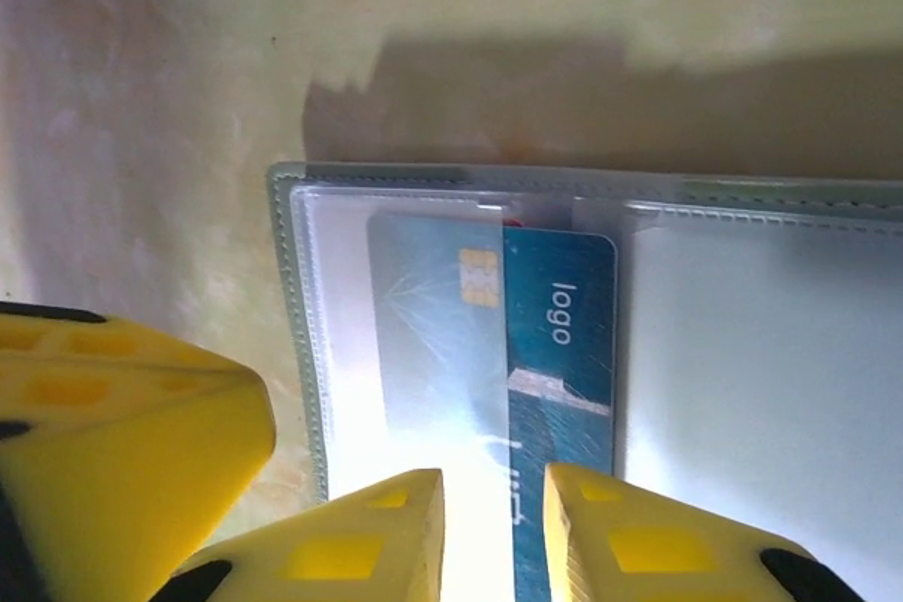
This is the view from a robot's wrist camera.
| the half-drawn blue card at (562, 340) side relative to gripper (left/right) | Right. |
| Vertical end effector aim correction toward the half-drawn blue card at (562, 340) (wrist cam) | Up. |
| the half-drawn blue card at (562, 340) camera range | 104 mm. |
